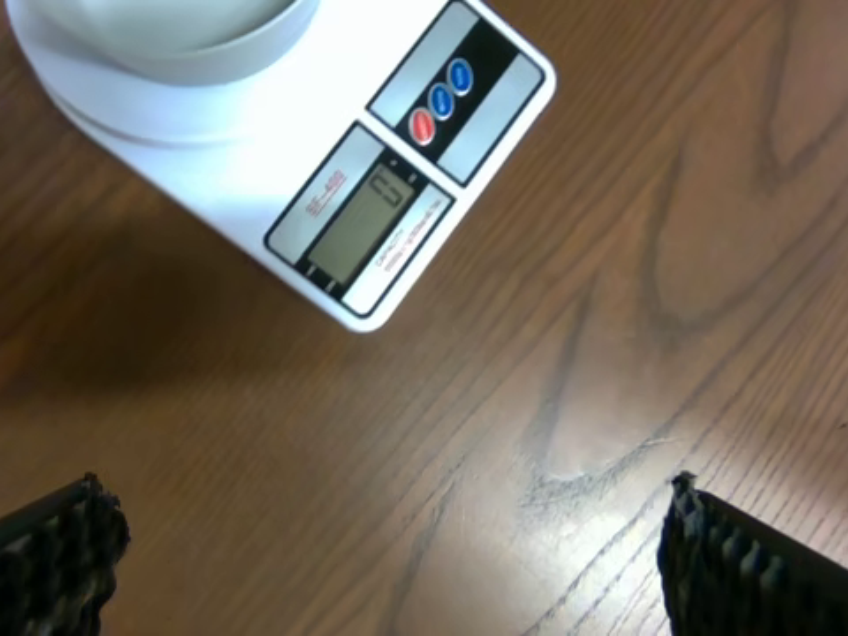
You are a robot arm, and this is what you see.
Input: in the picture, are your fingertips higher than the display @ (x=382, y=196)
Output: no
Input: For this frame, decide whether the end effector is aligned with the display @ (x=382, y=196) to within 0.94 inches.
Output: yes
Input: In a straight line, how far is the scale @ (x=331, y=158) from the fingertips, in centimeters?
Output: approximately 18.2 centimeters
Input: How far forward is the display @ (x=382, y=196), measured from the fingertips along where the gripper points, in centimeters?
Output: approximately 17.5 centimeters
